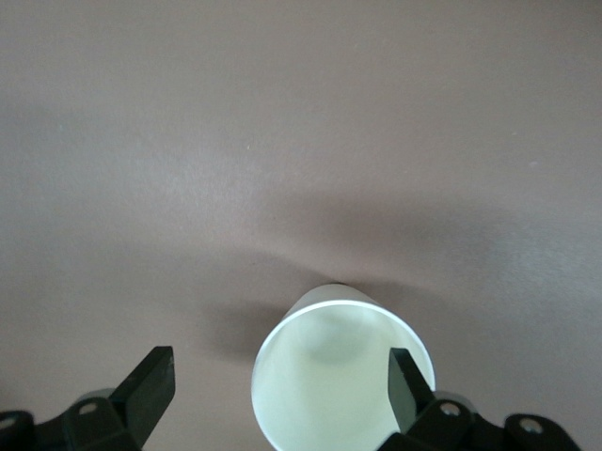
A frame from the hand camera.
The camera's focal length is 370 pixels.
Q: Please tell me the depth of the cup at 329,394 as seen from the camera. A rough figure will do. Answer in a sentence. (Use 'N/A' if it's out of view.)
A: The cup at 329,394 is at a depth of 8 in.
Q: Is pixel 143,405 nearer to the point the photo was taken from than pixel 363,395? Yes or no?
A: yes
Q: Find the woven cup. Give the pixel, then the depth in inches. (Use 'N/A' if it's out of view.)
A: N/A
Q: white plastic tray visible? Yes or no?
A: no
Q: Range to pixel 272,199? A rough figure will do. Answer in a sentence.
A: The distance from the camera to pixel 272,199 is 9 in.
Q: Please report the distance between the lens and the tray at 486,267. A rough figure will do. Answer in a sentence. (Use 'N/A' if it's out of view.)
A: N/A
